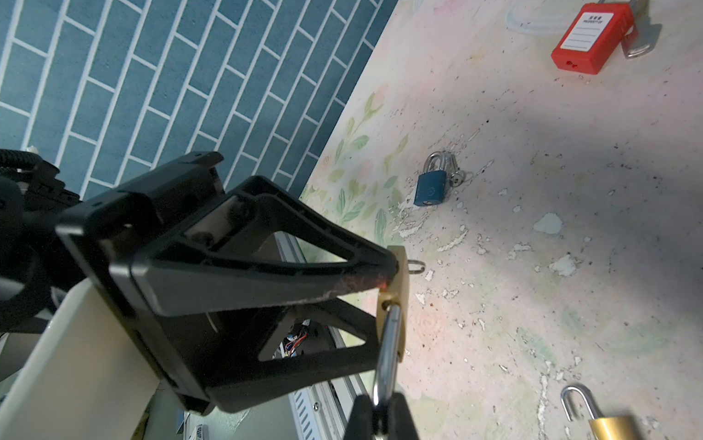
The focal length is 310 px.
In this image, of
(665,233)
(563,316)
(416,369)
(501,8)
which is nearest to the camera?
(665,233)

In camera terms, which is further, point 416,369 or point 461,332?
point 416,369

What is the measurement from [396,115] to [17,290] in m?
0.431

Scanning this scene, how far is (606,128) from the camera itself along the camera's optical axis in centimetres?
23.3

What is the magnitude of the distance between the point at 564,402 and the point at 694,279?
0.107 meters

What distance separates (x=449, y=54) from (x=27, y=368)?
46.7cm

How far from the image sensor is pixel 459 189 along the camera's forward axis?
0.332 metres

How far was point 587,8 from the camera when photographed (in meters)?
0.256

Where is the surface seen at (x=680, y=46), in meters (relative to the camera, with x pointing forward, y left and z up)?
(0.210, -0.238, 0.118)

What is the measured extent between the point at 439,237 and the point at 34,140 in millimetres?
650

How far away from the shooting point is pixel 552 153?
0.261 m

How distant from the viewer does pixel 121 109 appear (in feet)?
1.859

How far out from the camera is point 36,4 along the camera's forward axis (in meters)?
0.485

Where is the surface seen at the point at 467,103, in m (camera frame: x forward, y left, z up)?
(0.365, -0.140, 0.129)

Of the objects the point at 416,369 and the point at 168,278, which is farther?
the point at 416,369

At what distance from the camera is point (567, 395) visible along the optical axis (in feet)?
0.651

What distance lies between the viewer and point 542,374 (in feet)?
0.704

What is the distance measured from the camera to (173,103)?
1.933 feet

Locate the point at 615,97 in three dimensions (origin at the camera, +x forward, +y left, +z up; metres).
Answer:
(0.234, -0.211, 0.091)

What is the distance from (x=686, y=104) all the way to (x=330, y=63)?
58.2cm

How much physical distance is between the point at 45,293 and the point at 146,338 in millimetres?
67

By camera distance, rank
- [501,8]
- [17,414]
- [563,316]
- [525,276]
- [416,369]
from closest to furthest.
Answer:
[17,414] → [563,316] → [525,276] → [416,369] → [501,8]
